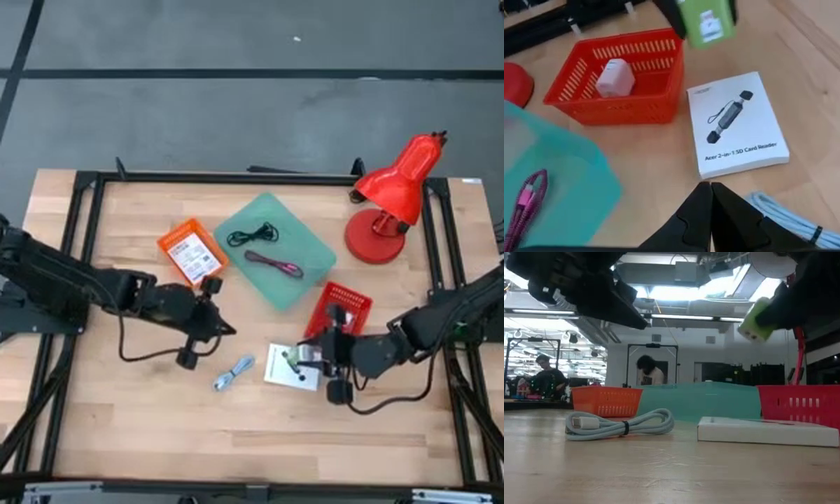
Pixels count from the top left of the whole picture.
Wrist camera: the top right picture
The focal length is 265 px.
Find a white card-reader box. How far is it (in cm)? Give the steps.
Location: (737, 122)
Edge pixels: (693, 133), (775, 116)
Size in the image = √((775 − 693)² + (133 − 116)²) = 84 px
Real size ≈ 8.3 cm
Distance from the camera = focal length × real size / size in the image = 265 × 8.3 / 84 = 26.2 cm
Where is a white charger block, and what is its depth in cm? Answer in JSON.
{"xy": [614, 77], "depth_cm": 31.6}
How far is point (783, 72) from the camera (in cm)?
31.5
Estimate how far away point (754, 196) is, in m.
0.21
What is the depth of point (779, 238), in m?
0.06
